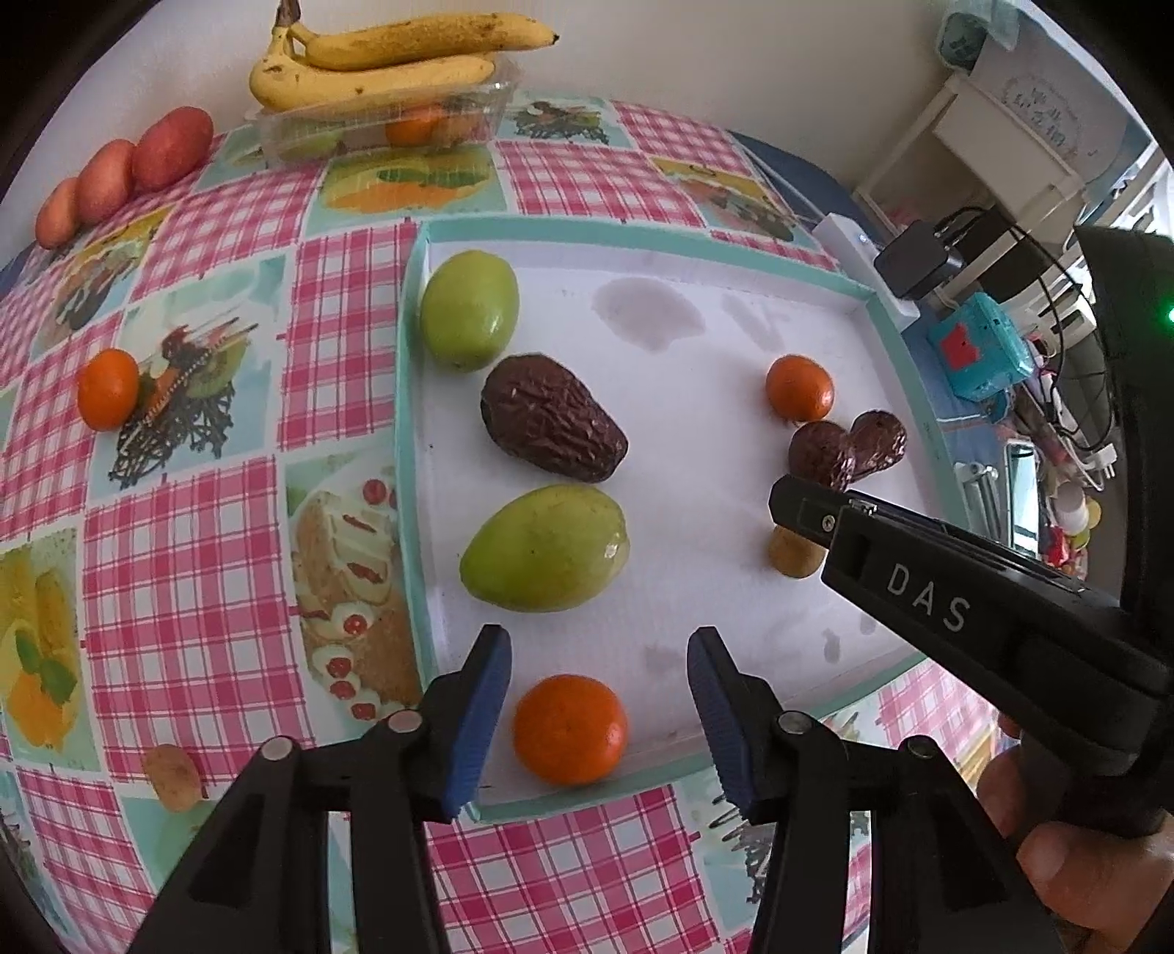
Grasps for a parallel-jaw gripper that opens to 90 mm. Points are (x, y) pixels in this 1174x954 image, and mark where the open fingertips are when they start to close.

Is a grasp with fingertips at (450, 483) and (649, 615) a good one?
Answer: Yes

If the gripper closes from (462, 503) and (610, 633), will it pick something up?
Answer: Yes

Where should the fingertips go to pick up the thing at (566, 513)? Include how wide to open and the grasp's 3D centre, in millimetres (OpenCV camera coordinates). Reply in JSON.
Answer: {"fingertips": [[504, 483], [573, 643]], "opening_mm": 60, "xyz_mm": [-19, 15, 151]}

